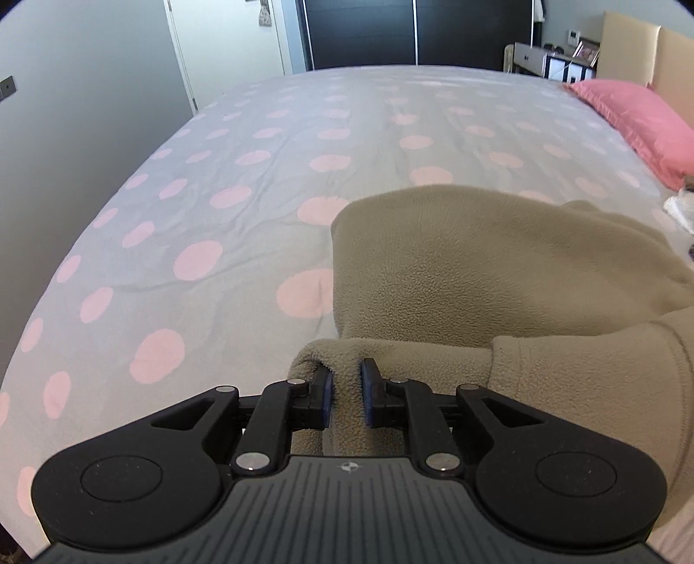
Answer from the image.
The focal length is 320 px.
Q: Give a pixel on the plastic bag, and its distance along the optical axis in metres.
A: I don't see any plastic bag in this image.
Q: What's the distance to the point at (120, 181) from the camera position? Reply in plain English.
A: 1.377 metres, roughly.
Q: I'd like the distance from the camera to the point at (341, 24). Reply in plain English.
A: About 1.627 metres.
